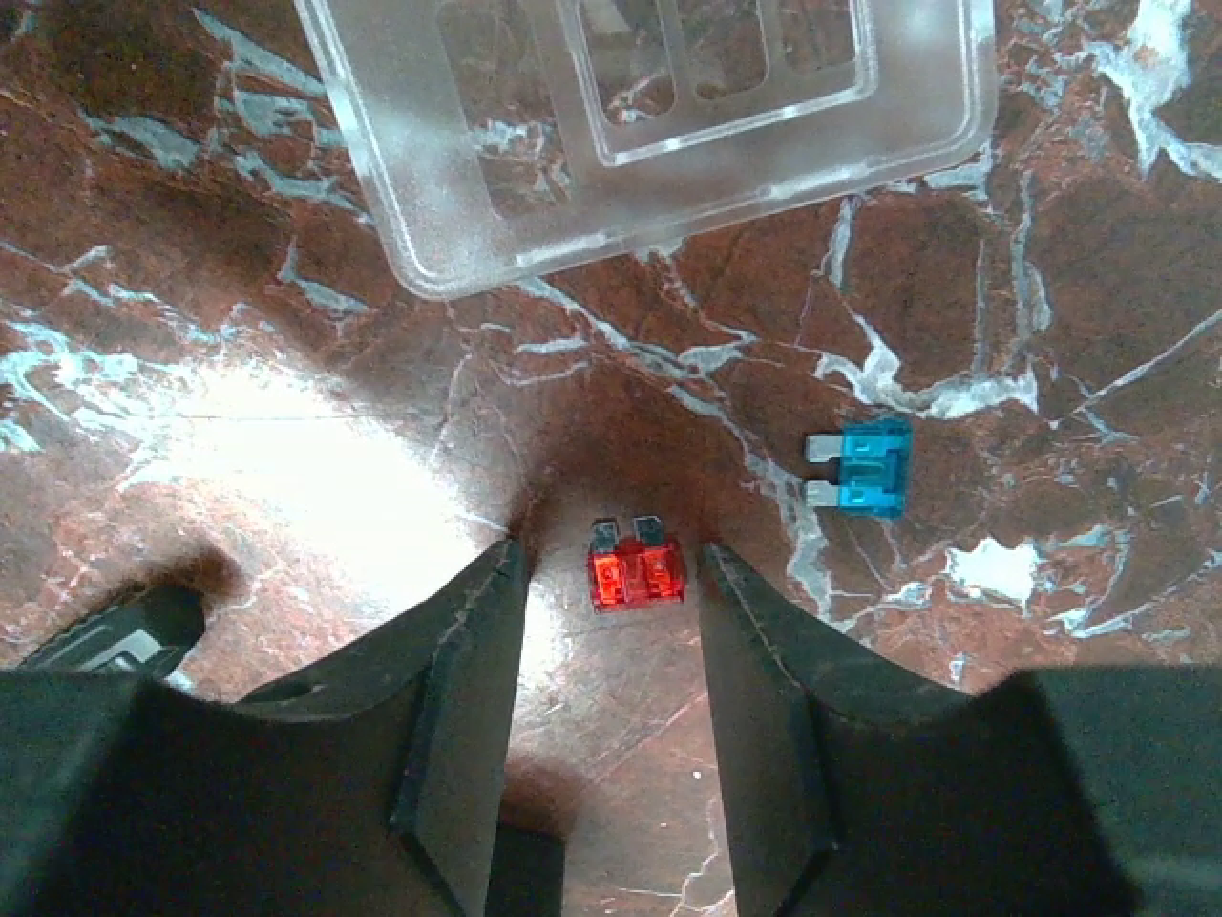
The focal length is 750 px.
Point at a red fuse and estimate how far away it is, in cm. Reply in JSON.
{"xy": [634, 572], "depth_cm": 15.0}
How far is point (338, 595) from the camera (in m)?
0.16
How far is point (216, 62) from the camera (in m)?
0.12
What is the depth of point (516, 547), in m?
0.14
